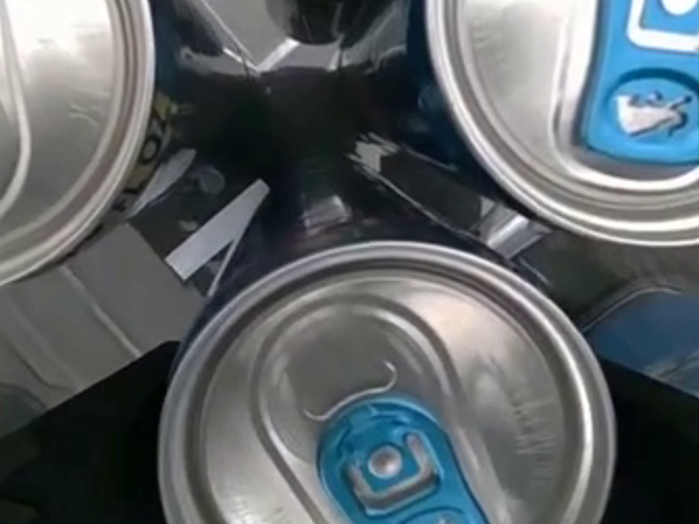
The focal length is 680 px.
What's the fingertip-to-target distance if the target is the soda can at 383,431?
3 centimetres
